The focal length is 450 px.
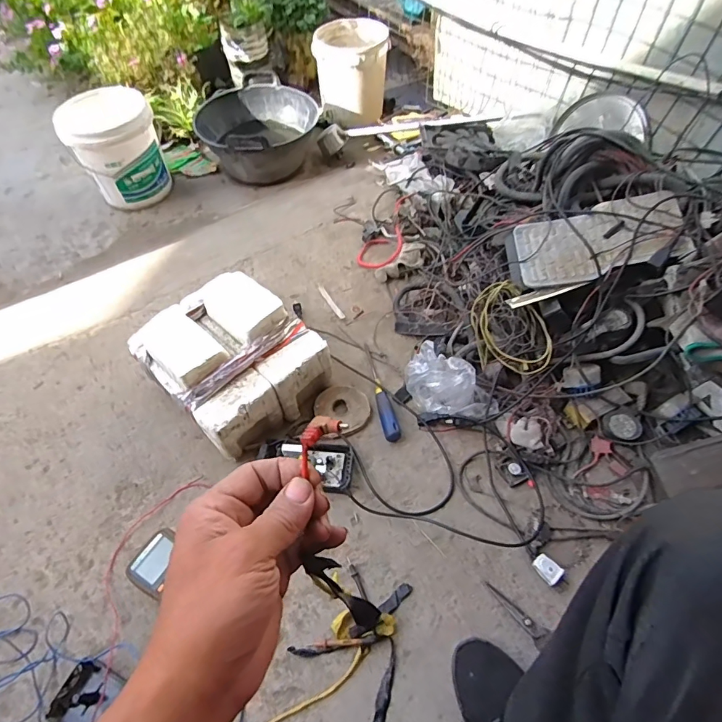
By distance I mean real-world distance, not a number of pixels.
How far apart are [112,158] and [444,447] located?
115.0cm

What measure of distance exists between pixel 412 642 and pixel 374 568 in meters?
0.115

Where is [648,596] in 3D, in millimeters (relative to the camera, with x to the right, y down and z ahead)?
(195, 160, 302)

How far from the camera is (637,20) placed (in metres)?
0.919

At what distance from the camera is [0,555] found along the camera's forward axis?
69.9 cm

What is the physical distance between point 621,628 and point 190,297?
81.7 cm

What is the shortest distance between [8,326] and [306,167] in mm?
942

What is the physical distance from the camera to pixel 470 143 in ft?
3.998

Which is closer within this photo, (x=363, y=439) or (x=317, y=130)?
(x=363, y=439)

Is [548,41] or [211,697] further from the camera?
[548,41]

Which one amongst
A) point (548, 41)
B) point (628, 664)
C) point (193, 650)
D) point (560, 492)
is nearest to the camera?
point (193, 650)

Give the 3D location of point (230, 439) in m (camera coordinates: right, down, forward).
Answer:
(-0.218, 0.133, 0.737)

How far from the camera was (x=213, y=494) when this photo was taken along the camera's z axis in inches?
9.96

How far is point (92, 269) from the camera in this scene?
47.61 inches

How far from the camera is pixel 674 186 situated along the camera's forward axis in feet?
2.506

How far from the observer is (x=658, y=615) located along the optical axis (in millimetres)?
292

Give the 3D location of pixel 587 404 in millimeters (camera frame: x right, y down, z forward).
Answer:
(397, 78, 801)

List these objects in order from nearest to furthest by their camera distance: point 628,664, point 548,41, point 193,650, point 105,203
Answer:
point 193,650 → point 628,664 → point 548,41 → point 105,203

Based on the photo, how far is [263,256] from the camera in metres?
1.135

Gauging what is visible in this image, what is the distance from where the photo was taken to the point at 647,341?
87.9 cm

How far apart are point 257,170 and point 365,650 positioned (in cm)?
125.5

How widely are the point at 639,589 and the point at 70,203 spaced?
1.608 meters

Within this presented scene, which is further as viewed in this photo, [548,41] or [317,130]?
[317,130]
